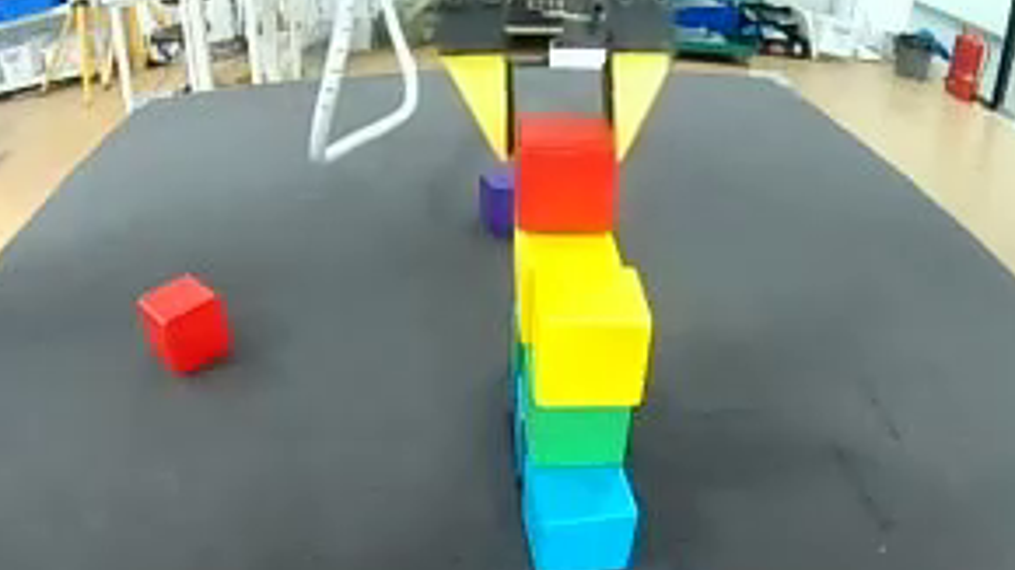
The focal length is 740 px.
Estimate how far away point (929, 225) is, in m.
0.463
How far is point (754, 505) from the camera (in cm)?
26.0
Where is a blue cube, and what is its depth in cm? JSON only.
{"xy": [582, 512], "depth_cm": 21.9}
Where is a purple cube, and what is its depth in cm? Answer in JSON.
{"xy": [495, 190], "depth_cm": 40.5}
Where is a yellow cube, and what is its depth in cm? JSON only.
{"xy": [589, 319], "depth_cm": 19.4}
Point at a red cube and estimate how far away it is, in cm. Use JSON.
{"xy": [565, 152], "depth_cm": 21.4}
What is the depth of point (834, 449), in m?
0.284
